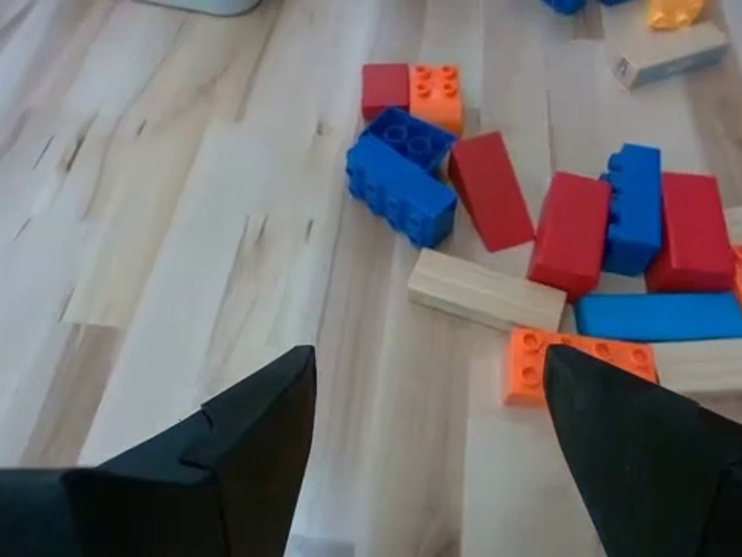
What's farther from the viewpoint: the orange brick near 435,82 or the small red cube-like brick near 566,260?
=> the orange brick
If I drew a straight line from the long blue block near 637,317 to the red block near 693,268, how long would it be in inches?
=> 1.4 inches
gripper aperture needed for the orange brick near 435,82 in inches?
=> 1.2 inches
Give me the width of the small red cube-like brick near 566,260, please. Answer in inches.
=> 1.2 inches
What's the camera depth reading for the red block near 693,268 in inches?
=> 9.2 inches
